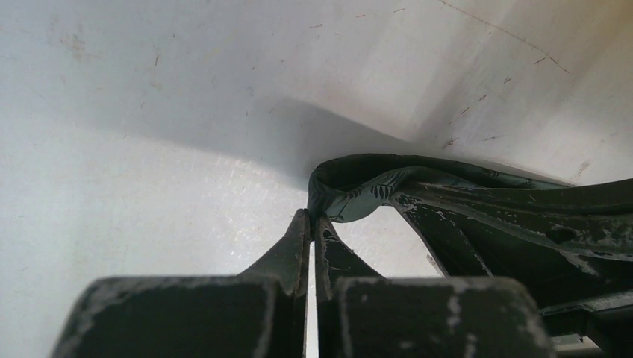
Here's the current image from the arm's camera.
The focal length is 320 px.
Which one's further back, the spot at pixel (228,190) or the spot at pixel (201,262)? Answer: The spot at pixel (201,262).
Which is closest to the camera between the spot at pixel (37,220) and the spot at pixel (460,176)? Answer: The spot at pixel (37,220).
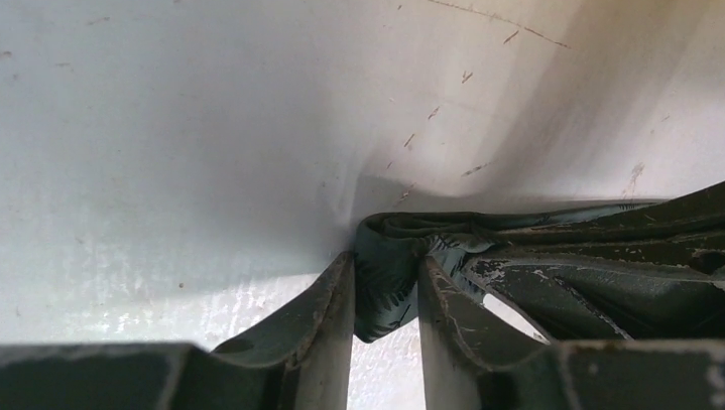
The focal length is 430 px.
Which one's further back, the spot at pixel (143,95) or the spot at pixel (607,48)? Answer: The spot at pixel (607,48).
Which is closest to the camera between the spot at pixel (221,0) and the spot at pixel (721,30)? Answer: The spot at pixel (221,0).
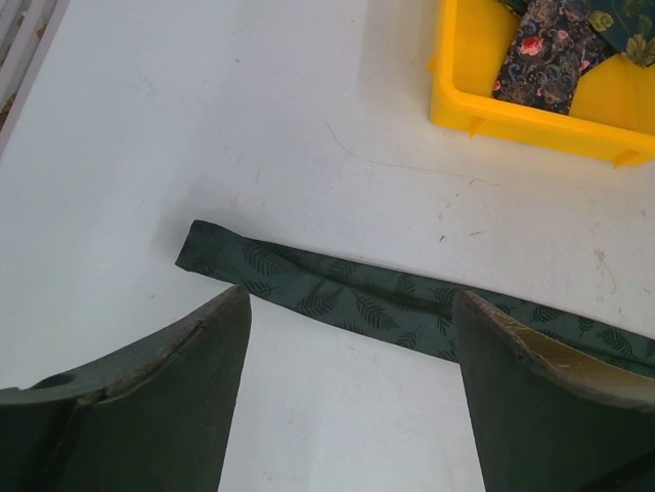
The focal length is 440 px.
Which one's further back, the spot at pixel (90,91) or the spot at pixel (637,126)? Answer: The spot at pixel (637,126).
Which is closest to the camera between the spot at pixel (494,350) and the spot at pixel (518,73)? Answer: The spot at pixel (494,350).
